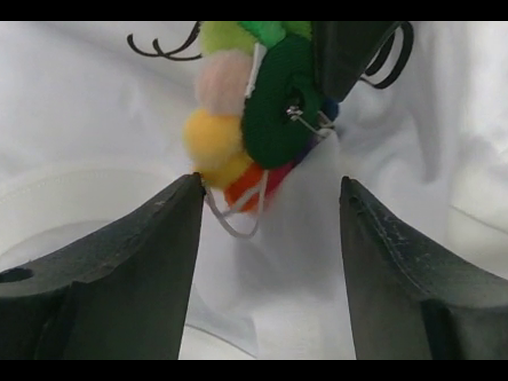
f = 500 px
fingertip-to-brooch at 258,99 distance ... 1 inch.
